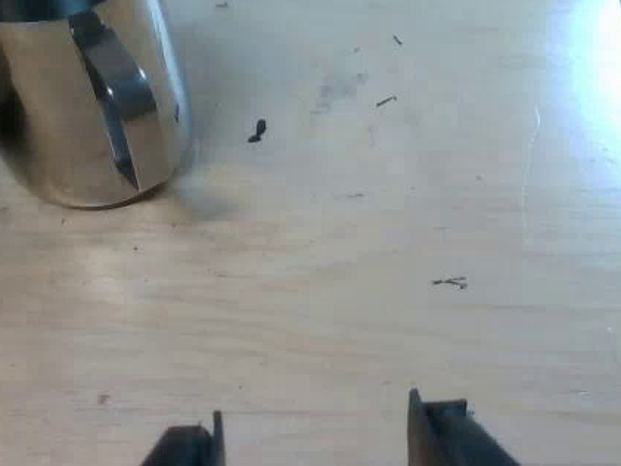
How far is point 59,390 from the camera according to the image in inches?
12.10

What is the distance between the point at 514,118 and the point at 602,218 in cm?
5.9

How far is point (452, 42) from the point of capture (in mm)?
403

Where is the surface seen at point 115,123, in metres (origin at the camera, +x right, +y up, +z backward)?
(-0.066, 0.037, -0.310)

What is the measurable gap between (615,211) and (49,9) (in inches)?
8.89

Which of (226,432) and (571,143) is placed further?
(571,143)

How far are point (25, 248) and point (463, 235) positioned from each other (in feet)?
0.545

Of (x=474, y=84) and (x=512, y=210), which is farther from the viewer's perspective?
(x=474, y=84)

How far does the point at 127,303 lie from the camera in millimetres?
327

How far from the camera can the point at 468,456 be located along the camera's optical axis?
10.6 cm

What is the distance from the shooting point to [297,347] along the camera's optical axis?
31.4cm

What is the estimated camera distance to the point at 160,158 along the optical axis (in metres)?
0.304

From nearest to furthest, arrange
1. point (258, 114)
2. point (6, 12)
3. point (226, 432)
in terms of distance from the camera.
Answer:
point (226, 432), point (6, 12), point (258, 114)

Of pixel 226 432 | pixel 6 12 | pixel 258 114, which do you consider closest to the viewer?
pixel 226 432

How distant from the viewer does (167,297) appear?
1.078ft

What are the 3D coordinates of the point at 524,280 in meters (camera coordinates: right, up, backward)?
(0.078, -0.017, -0.328)

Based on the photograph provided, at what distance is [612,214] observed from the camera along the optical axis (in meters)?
0.345

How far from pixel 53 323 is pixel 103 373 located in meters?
0.029

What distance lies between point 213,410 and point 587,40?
0.233m

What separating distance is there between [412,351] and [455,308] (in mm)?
24

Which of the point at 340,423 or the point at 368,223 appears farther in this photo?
the point at 368,223

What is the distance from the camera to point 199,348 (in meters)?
0.315

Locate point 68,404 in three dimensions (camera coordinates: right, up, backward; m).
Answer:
(-0.082, -0.059, -0.304)
